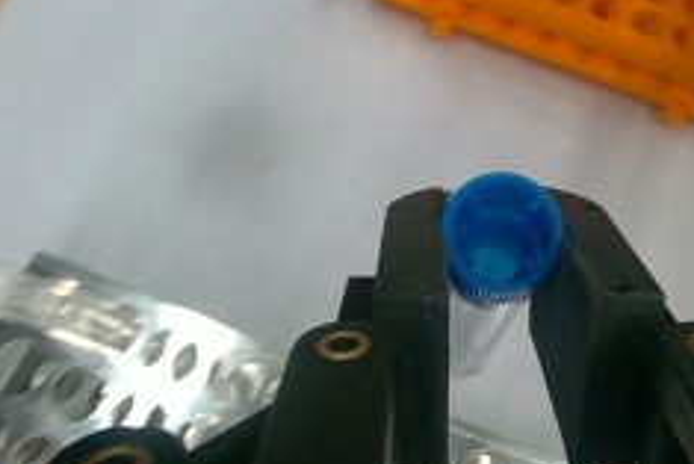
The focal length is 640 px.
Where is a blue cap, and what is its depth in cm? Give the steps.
Pixel: (503, 229)
Edge pixels: (491, 176), (516, 301)
Span in pixels = sqrt((516 - 491)^2 + (301 - 176)^2) = 127 px
Physical span ≈ 1.9 cm
Distance from the camera = focal length * physical span / span in pixels = 640 * 1.9 / 127 = 9.6 cm
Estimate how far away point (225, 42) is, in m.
0.36
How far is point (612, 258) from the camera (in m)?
0.08
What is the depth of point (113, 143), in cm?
32.9
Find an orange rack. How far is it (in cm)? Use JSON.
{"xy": [686, 22], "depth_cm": 32.1}
